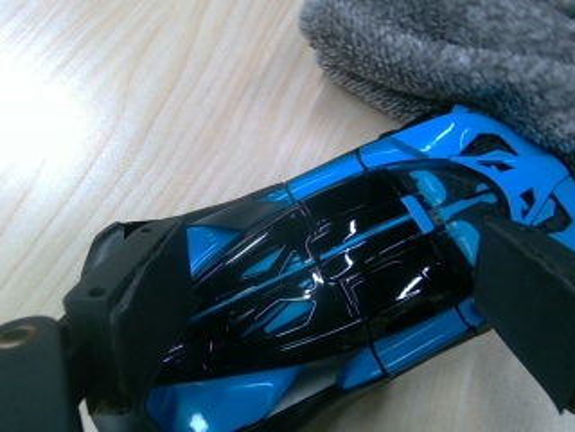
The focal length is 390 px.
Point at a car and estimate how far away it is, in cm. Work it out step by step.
Location: (333, 258)
Edge pixels: (311, 170), (395, 375)
Span in pixels = sqrt((395 - 311)^2 + (375 - 170)^2) = 222 px
Actual span: about 5.6 cm
Distance from the camera = focal length * actual span / span in pixels = 390 * 5.6 / 222 = 9.8 cm
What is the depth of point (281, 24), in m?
0.188
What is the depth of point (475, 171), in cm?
10.5
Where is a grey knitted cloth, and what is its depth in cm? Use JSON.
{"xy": [500, 56], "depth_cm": 12.5}
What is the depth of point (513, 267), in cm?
7.8
